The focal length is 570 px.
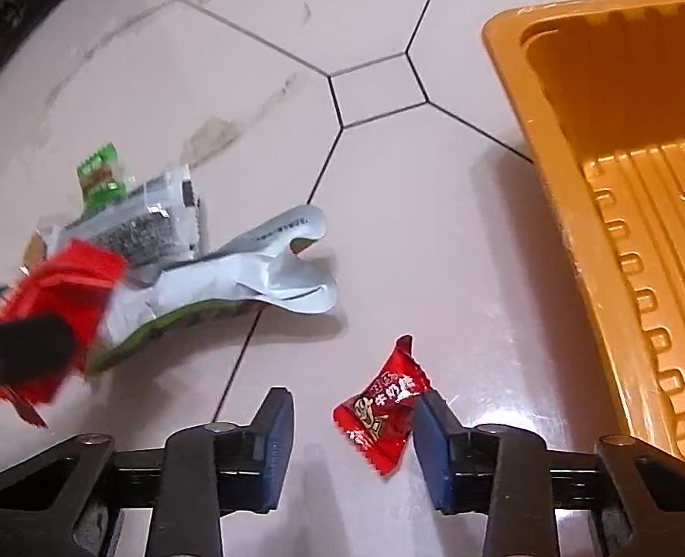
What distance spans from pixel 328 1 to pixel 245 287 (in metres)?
0.231

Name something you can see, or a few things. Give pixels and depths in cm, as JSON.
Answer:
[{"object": "small red candy", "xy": [381, 407], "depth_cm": 18.5}, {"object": "orange tray", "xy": [515, 54], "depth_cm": 18.4}]

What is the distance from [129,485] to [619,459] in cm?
7.9

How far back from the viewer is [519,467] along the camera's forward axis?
82 millimetres

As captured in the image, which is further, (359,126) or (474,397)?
(359,126)

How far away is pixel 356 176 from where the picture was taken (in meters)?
0.264

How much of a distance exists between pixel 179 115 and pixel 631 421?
297 millimetres

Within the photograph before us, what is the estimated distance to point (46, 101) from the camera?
39.4cm

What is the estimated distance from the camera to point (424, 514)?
7.12 inches

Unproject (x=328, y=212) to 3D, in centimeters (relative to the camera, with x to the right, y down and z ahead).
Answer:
(-0.6, -2.9, 25.8)

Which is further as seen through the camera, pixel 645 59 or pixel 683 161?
pixel 683 161

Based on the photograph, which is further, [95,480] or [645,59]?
[645,59]

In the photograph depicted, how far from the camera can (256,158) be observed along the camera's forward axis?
28.9 centimetres

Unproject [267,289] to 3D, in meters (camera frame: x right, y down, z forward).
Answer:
(-0.028, 0.004, 0.216)

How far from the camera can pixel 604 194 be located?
8.68 inches

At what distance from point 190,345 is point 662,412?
0.186m

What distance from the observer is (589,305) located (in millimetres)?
133

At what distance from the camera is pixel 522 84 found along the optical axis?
0.575 ft
